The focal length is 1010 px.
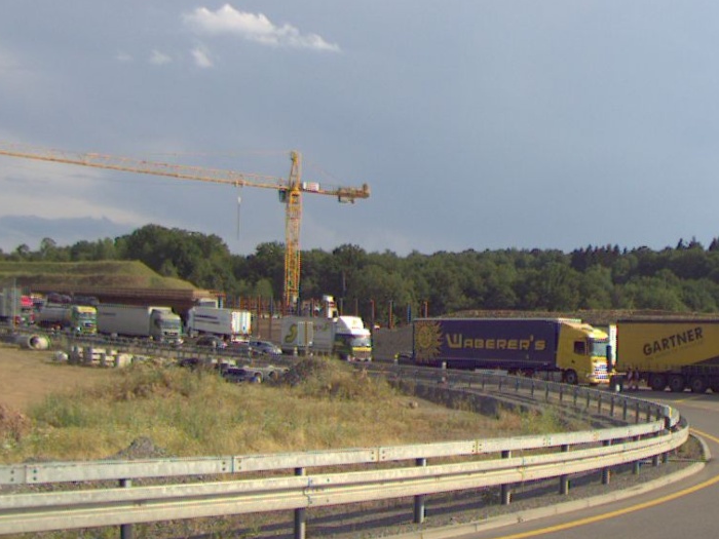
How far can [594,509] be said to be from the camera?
12.4m

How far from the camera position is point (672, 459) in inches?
751

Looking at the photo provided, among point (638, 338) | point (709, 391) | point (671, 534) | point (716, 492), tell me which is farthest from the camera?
point (638, 338)

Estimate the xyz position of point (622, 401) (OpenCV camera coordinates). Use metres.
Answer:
(11.53, 5.50, 43.17)

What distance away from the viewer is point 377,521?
11212 mm

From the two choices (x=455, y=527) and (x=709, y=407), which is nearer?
(x=455, y=527)

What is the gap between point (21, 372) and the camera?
6454 centimetres

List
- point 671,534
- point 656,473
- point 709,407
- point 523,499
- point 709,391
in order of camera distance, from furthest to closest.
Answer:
1. point 709,391
2. point 709,407
3. point 656,473
4. point 523,499
5. point 671,534

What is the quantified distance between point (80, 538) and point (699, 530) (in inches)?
260

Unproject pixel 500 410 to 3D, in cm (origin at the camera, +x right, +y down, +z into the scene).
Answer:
(544, 515, 3823)

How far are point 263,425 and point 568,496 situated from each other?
14979 millimetres

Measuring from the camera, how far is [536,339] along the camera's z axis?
211ft

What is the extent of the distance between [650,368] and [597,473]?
141 ft

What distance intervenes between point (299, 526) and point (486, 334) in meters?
57.8

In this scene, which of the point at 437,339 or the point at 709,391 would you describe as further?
the point at 437,339

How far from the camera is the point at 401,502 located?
43.8 feet

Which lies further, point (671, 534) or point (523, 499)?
point (523, 499)

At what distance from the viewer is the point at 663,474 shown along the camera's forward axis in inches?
669

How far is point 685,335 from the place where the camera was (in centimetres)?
5566

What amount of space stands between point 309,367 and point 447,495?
4634cm

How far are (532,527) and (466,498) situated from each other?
2.65 m

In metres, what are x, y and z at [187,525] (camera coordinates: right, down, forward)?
(-1.94, 2.78, 11.38)

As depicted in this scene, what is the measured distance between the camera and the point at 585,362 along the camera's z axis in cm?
6153
